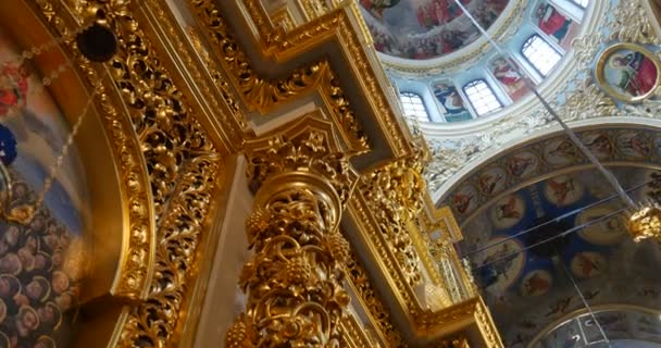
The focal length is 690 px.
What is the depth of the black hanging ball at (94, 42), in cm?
289.3
